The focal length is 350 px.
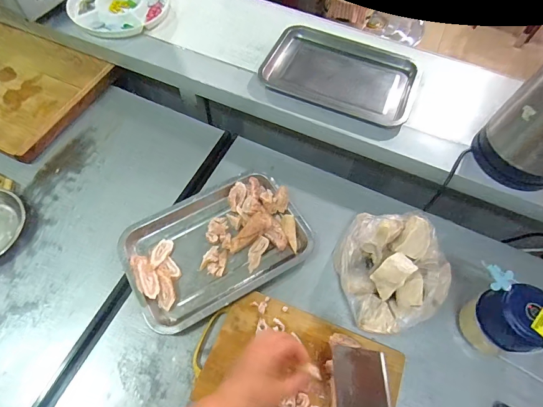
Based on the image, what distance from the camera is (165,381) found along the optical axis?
1.702 feet

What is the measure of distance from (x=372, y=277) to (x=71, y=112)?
68.3cm

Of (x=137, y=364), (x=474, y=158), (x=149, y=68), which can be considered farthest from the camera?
(x=149, y=68)

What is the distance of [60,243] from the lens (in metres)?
0.612

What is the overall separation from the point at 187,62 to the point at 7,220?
0.462 metres

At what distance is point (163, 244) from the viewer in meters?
0.606

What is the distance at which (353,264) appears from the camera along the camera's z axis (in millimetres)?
554

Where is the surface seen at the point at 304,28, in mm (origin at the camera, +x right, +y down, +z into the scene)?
(75, -393, 783)

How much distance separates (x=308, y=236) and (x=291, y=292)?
0.100 m

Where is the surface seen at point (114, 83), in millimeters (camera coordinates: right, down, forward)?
(-364, -278, 806)

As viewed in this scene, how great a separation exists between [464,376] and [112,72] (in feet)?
2.990

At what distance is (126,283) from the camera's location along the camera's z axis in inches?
22.88

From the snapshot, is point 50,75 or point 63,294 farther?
point 50,75

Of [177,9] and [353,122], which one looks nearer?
[353,122]

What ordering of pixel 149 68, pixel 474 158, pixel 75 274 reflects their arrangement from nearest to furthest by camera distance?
pixel 75 274
pixel 474 158
pixel 149 68

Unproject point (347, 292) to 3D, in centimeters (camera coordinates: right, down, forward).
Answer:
(12.2, 14.1, 55.4)

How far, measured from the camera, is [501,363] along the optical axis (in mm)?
540

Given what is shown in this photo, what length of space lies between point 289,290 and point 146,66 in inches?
23.26

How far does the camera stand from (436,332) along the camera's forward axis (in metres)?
0.556

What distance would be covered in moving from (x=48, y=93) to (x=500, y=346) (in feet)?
3.083

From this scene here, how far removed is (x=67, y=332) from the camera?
1.795ft

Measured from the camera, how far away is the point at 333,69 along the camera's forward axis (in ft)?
2.523

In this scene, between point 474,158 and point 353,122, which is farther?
point 353,122
